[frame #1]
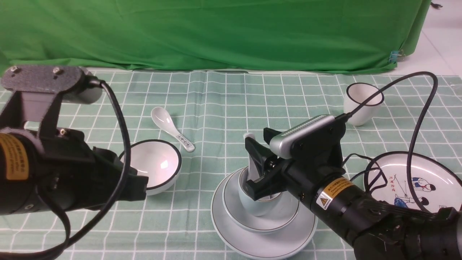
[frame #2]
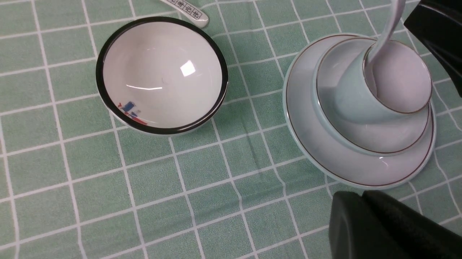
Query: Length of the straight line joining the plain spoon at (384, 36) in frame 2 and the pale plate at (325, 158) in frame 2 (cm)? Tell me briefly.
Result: Estimated: 12.8 cm.
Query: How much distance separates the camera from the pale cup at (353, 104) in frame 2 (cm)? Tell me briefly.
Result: Roughly 31.7 cm.
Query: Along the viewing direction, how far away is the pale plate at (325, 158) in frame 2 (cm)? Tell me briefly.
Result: 33.7 cm from the camera.
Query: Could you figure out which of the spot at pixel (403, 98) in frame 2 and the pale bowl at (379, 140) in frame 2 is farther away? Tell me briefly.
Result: That would be the pale bowl at (379, 140) in frame 2.
